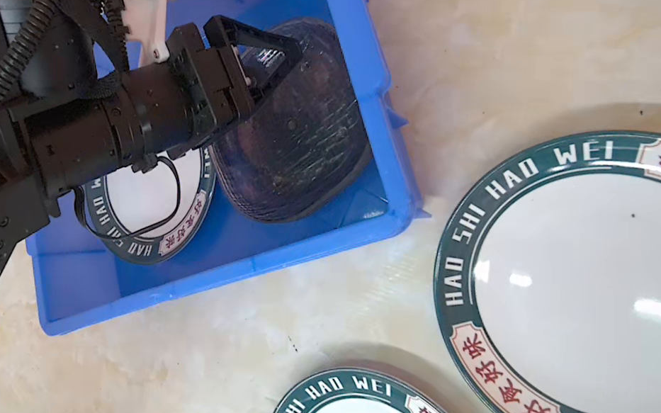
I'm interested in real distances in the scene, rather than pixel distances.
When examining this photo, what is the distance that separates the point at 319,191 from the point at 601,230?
0.560 ft

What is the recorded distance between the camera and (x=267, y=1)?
422mm

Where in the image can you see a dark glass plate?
[296, 138]

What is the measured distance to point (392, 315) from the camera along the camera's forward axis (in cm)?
38.0

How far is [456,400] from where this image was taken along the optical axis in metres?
0.36

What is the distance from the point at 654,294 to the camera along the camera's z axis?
319 millimetres

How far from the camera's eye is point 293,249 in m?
0.30

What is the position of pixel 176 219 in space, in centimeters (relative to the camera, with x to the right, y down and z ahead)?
(-15.2, 1.1, 44.6)

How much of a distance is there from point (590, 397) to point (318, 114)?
239 millimetres

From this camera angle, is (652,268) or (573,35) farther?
(573,35)

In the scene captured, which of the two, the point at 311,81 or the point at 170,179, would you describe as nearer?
the point at 311,81

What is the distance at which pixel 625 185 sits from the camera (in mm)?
323

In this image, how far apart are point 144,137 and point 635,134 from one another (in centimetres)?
28.2

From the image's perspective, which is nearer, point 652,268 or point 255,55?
point 652,268

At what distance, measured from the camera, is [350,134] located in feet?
1.19

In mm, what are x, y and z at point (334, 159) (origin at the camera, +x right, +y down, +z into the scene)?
(-1, -34, 368)

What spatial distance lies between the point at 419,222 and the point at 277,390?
0.593 feet

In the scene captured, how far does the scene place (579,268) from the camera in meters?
0.33
